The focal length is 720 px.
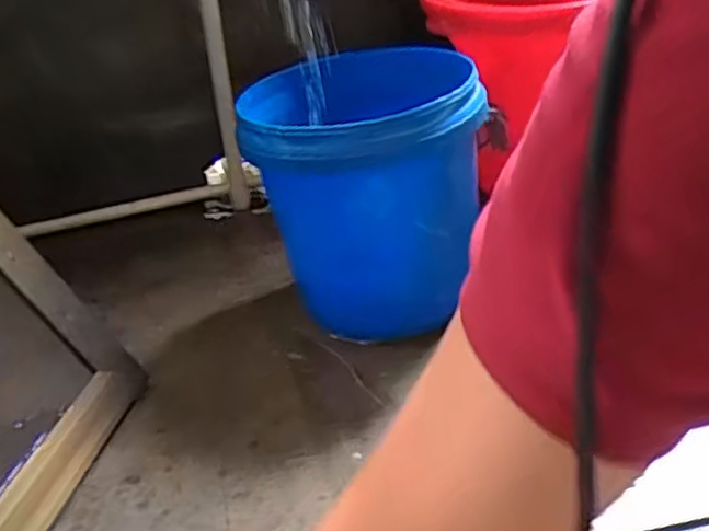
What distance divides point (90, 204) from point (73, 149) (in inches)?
4.51

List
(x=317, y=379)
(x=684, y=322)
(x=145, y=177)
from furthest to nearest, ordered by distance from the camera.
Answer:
(x=145, y=177)
(x=317, y=379)
(x=684, y=322)

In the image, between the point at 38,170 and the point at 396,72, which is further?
the point at 38,170

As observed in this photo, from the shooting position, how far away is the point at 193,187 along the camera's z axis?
1239 millimetres

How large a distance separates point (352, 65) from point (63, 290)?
0.417 m

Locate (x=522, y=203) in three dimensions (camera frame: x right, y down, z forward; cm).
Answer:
(4.5, -1.7, 19.0)

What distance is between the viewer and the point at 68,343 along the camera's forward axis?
74.0cm

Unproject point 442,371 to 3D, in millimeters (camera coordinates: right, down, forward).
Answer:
(29, 36, 239)

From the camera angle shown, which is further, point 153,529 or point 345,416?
point 345,416

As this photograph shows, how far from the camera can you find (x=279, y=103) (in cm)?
85.4

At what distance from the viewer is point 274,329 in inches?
33.69

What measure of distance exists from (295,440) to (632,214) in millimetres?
592

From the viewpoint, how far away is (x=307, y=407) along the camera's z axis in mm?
740

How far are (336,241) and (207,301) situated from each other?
328 millimetres

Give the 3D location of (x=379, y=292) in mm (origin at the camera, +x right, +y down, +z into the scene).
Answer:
(28, 30, 789)

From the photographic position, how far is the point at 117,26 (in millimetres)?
1102

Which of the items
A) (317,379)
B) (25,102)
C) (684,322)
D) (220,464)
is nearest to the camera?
(684,322)

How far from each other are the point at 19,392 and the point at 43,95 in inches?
21.57

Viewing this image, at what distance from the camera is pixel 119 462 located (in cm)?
70.4

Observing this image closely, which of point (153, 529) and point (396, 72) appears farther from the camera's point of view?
point (396, 72)

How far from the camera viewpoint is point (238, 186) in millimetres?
1311

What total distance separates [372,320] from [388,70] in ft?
0.987

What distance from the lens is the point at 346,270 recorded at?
0.762m
